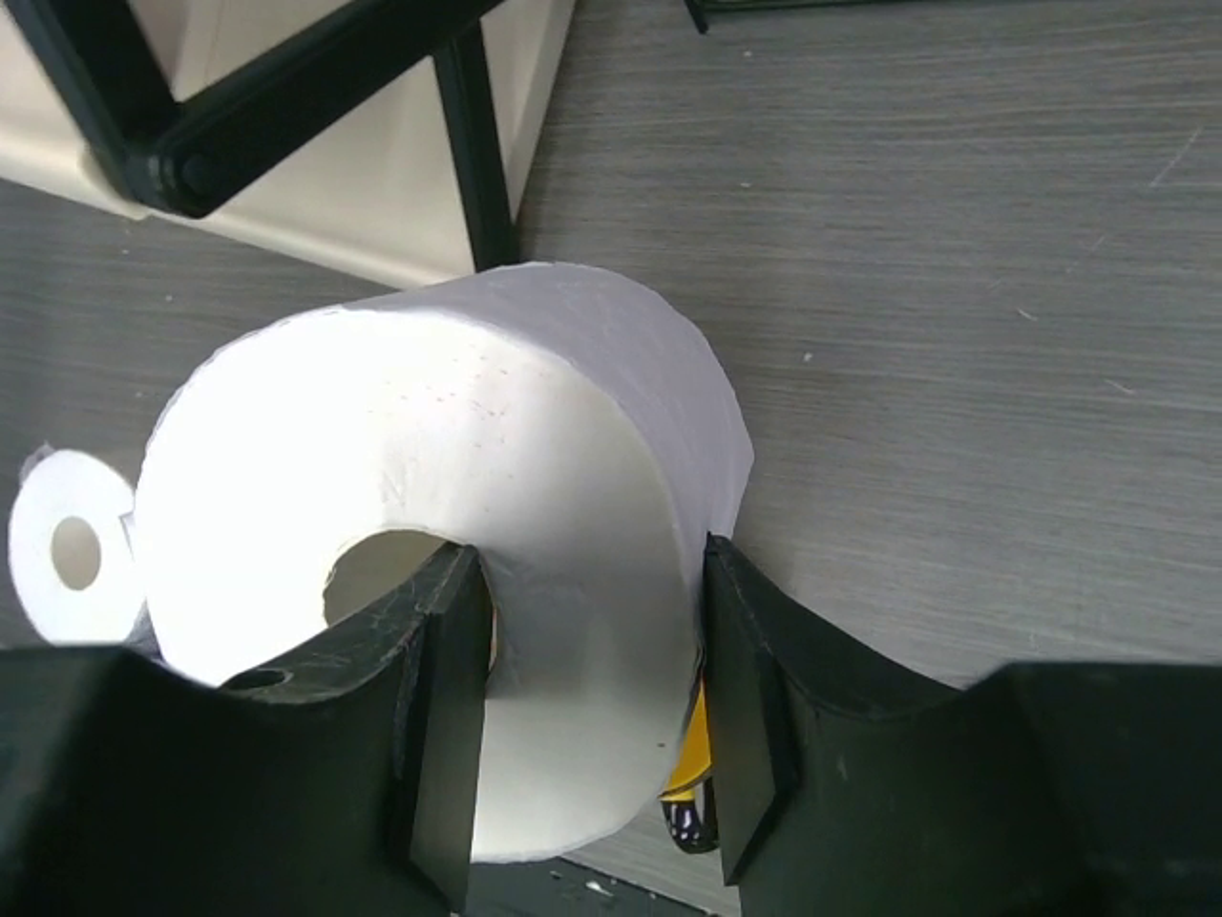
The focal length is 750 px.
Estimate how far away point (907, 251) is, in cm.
34.2
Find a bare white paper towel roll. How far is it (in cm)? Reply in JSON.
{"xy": [537, 415], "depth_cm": 11.6}
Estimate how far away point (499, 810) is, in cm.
14.0
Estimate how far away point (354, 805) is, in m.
0.064
